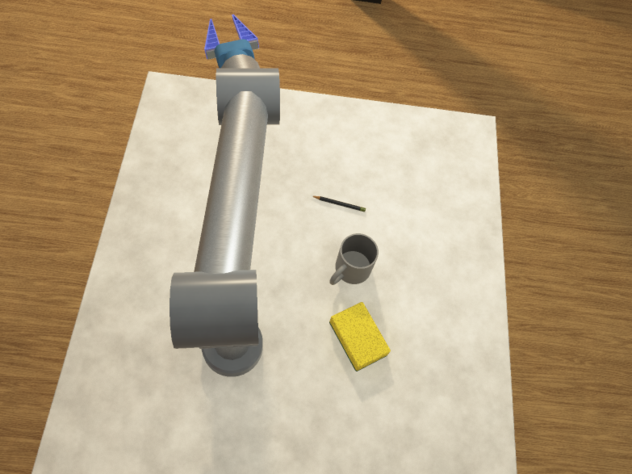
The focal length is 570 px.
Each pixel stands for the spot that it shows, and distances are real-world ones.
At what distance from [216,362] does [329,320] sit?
0.223 metres

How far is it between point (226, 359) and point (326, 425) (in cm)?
21.1

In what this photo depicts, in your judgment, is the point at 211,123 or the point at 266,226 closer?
the point at 266,226

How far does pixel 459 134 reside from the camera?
1.309m

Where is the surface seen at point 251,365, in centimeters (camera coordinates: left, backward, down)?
(11.4, -100.6, 22.6)

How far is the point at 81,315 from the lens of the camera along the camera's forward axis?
1.051m

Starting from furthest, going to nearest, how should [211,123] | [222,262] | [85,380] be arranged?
[211,123] > [85,380] > [222,262]

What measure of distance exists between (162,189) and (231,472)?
0.569 metres

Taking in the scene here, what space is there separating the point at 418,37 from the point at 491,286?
1609 millimetres

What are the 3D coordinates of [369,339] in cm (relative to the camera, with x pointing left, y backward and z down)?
(-9.7, -104.4, 18.7)

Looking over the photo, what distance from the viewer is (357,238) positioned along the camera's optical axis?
3.605 feet

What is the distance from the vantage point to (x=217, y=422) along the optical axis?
989 mm

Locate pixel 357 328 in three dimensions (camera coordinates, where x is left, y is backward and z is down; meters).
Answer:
(-0.076, -1.052, 0.168)

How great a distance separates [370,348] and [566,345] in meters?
1.131

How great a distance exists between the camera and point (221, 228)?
2.178 feet

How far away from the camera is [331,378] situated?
3.411 ft

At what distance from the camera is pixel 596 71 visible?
2446mm

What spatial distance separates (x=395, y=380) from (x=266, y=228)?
1.284 ft

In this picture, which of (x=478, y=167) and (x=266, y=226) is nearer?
(x=266, y=226)

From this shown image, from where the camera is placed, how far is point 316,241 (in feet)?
3.802

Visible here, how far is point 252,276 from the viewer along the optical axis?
0.618 m

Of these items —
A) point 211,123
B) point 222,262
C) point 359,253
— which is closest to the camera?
point 222,262

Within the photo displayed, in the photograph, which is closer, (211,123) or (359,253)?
(359,253)
